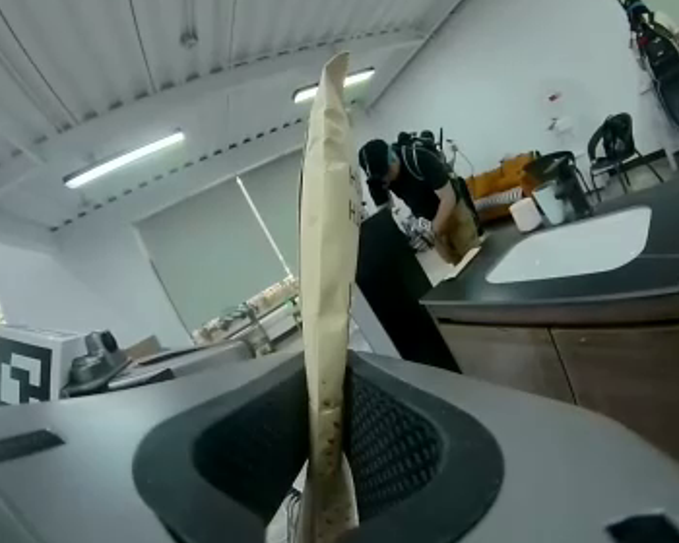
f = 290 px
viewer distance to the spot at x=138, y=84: 1.79 m
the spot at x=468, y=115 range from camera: 3.44 m
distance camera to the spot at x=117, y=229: 3.57 m
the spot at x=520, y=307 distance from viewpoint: 0.63 m
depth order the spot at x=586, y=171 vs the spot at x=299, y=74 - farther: The spot at x=299, y=74
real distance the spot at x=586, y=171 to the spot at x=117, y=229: 5.96 m
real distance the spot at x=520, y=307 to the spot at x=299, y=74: 3.48 m
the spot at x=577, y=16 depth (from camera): 1.72 m
